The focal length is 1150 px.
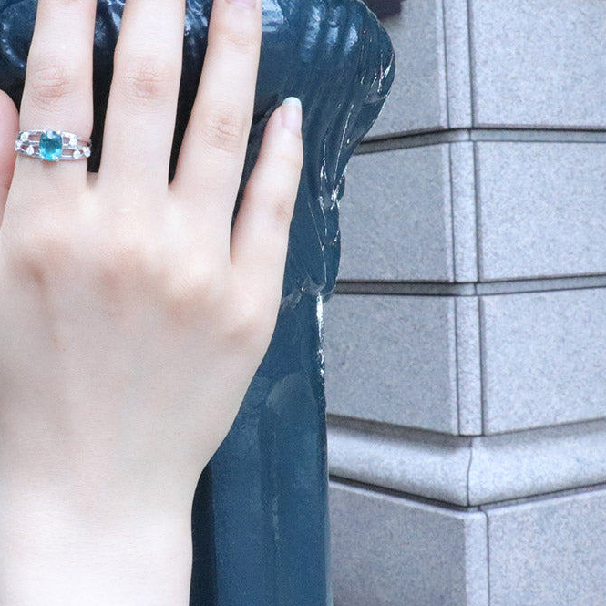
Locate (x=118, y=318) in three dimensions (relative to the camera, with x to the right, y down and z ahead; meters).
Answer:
(-0.12, 0.01, 0.72)

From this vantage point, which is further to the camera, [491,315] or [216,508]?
[491,315]

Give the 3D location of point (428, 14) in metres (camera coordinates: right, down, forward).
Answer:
(0.52, -1.19, 4.78)

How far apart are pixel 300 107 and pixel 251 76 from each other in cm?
10

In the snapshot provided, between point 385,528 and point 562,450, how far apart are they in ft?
2.75

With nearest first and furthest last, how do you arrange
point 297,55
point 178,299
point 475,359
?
point 178,299 → point 297,55 → point 475,359

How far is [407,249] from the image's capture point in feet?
16.2

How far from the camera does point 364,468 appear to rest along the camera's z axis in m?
5.09

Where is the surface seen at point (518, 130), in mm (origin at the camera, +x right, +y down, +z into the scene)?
(910, -725, 4870)

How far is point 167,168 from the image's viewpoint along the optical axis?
0.73 meters

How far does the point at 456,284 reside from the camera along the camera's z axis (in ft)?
15.6

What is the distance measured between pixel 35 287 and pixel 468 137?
4166 millimetres

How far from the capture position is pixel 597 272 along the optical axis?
5.10 meters

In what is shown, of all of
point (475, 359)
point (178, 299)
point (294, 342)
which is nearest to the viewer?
point (178, 299)

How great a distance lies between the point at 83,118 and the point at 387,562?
447 centimetres

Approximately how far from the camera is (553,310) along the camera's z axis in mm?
4948

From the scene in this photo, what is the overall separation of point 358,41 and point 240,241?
27 centimetres

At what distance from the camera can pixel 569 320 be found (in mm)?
5010

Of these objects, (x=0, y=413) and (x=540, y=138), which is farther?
(x=540, y=138)

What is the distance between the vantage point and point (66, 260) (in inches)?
27.9

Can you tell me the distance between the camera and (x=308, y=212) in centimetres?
105

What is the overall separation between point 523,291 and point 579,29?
3.90ft
